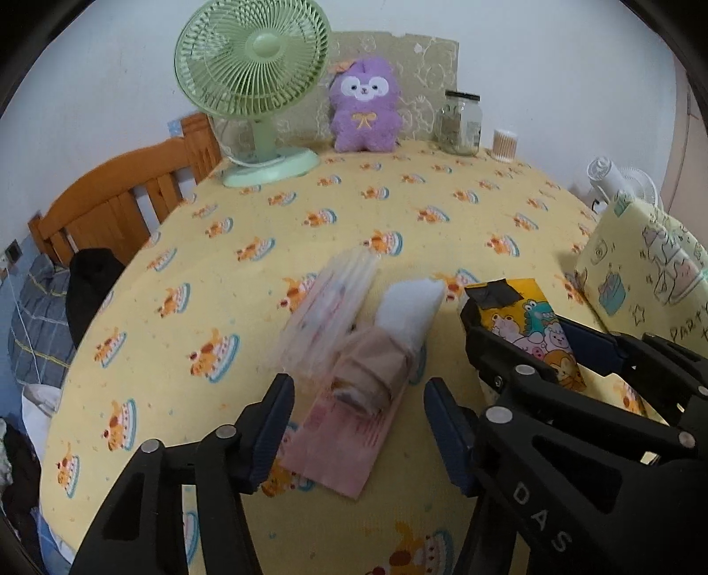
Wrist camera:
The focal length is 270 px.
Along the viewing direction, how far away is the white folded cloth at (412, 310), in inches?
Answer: 5.7 inches
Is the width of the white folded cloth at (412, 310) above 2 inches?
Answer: Nope
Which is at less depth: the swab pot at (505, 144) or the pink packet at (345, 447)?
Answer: The pink packet
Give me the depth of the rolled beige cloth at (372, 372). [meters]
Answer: 0.113 meters
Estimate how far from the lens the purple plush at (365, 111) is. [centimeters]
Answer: 40.0 centimeters
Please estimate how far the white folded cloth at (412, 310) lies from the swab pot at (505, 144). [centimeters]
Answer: 53.2 centimeters
